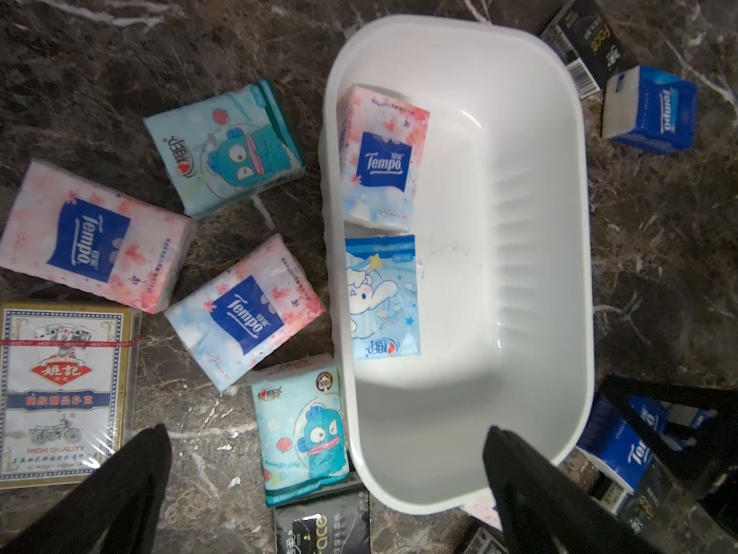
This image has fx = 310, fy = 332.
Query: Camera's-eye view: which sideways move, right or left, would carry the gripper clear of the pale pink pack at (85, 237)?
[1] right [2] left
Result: [1]
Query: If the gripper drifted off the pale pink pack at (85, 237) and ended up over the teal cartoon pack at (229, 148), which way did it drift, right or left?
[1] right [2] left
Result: [1]
